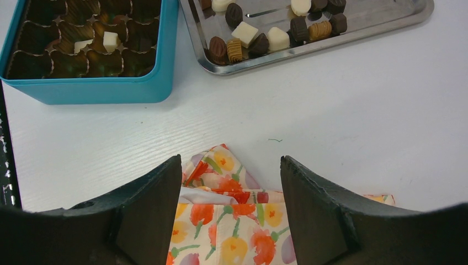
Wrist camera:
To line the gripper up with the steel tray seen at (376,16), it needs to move 21.1cm right.
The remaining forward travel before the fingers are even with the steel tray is 26.9cm.
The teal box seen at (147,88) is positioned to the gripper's left.
